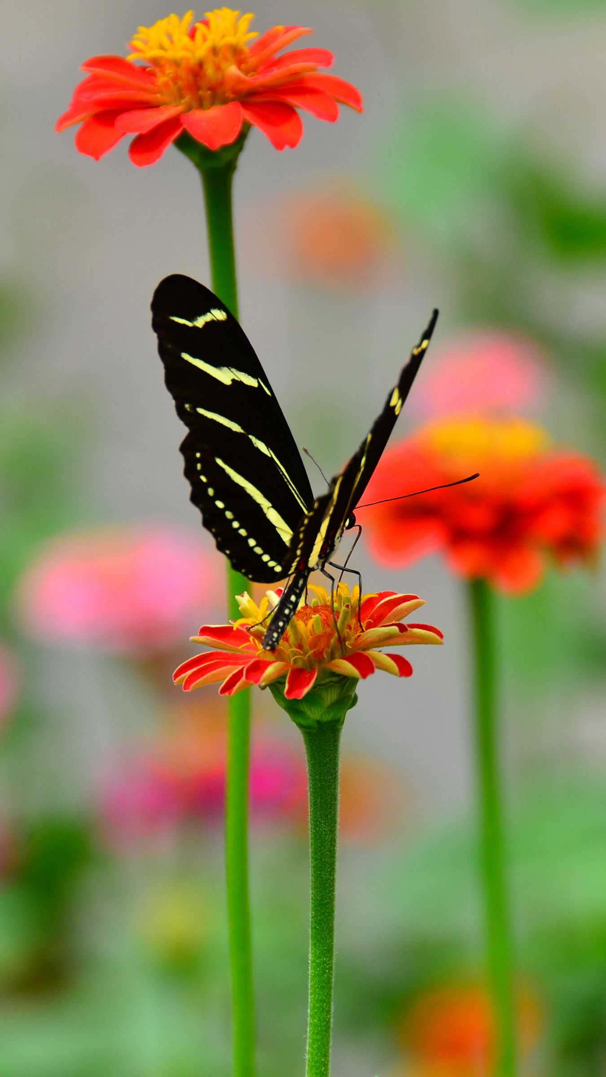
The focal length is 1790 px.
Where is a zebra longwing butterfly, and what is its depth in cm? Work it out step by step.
Pixel: (256, 448)
Edges: (175, 273), (314, 568)
Size in pixels = √((314 - 175)² + (568 - 273)²) = 326 px
Actual size ≈ 4.2 cm
Depth = focal length × actual size / size in pixels = 1790 × 4.2 / 326 = 23.1 cm
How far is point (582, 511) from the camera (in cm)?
34.3
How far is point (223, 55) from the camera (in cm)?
22.9
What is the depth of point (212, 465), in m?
0.234
